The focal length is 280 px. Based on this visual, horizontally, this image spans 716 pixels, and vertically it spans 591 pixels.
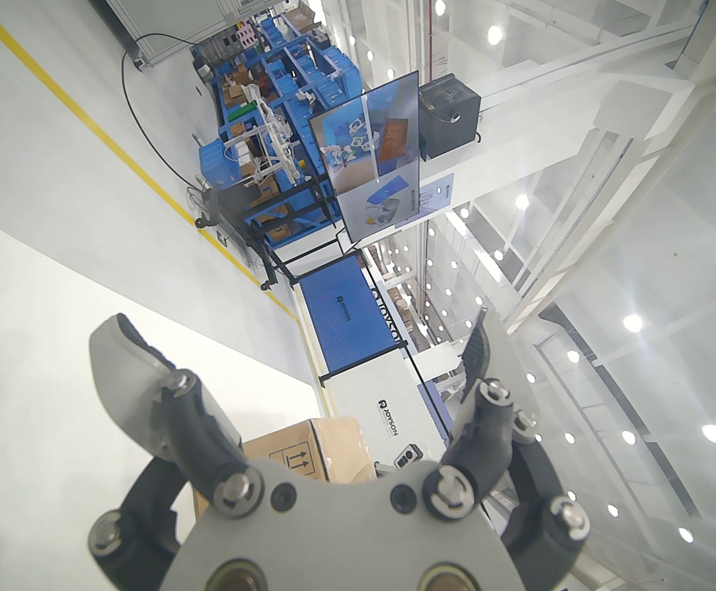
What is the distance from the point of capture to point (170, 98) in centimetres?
238.1

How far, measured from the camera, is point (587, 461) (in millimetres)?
5622

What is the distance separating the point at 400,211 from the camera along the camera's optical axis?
3008 mm

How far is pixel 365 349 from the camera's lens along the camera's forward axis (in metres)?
3.398

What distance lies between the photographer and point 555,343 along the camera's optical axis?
5.900 meters

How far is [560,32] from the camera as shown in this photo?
3.223 m

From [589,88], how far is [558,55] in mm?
697

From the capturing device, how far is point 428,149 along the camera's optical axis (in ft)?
10.729

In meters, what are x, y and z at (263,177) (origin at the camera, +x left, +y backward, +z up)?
(0.837, -2.450, 1.045)

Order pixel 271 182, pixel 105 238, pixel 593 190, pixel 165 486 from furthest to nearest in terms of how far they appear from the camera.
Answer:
1. pixel 593 190
2. pixel 271 182
3. pixel 105 238
4. pixel 165 486

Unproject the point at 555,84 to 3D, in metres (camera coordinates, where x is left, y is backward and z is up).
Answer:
(-2.333, -3.215, 2.480)

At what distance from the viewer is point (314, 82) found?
3.647 metres

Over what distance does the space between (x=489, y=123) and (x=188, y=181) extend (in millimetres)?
3354

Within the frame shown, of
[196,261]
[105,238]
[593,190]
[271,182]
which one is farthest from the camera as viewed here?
[593,190]

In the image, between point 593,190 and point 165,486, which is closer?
point 165,486

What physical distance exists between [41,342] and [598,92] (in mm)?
4893

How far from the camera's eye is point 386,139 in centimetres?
225.0

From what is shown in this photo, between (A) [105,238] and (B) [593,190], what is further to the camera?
(B) [593,190]

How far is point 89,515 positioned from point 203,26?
3.008 metres

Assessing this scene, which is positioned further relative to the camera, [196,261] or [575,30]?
[575,30]

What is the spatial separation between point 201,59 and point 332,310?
13.221 ft

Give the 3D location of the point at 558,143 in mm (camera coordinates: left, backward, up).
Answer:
(-2560, -3559, 1944)

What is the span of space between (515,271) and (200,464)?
6.353 m
